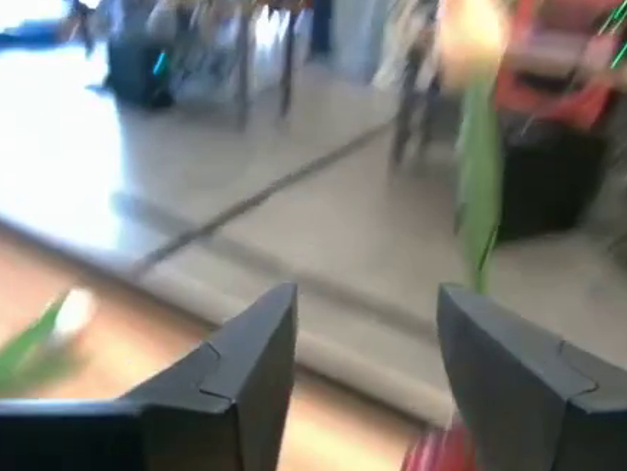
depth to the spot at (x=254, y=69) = 3520 mm
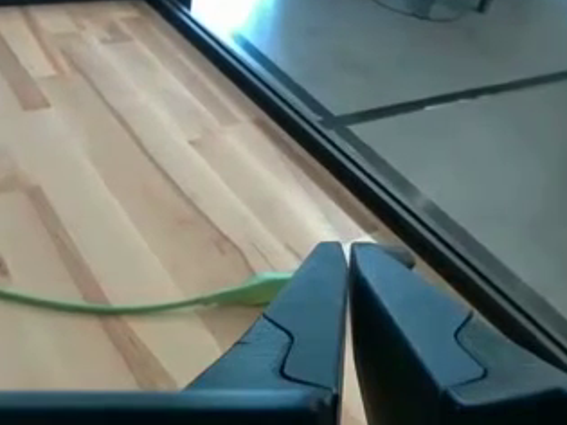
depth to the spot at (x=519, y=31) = 3328 mm
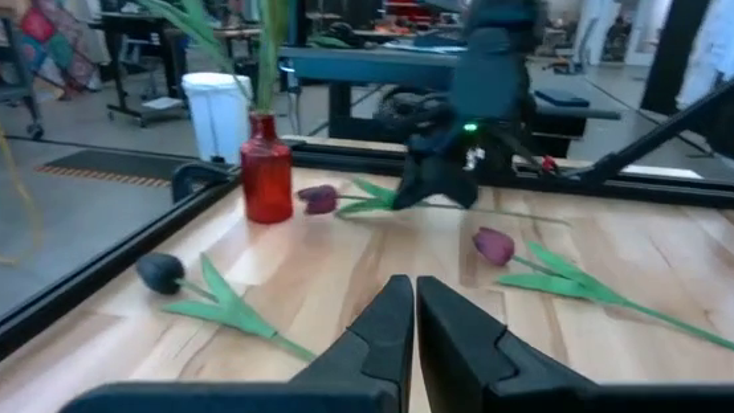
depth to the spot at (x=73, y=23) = 4945 mm
